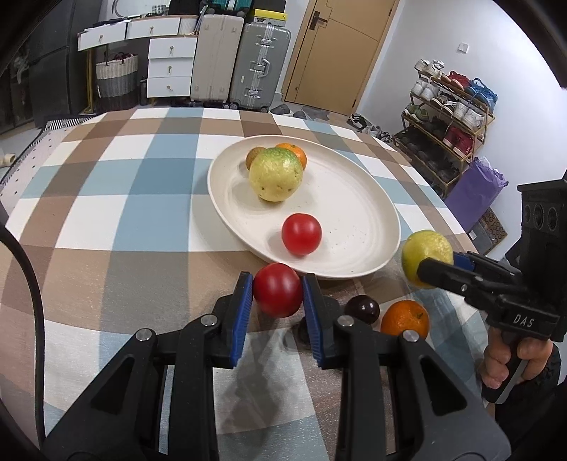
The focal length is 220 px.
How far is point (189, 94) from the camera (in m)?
1.253
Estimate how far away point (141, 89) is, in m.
1.118
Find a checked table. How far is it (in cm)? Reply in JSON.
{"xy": [106, 213], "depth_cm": 14.3}
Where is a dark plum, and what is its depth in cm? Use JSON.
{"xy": [362, 309], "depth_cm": 12.6}
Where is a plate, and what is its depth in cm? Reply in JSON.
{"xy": [376, 213], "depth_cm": 22.7}
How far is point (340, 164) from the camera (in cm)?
26.6
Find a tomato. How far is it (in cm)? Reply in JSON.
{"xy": [277, 290], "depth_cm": 11.3}
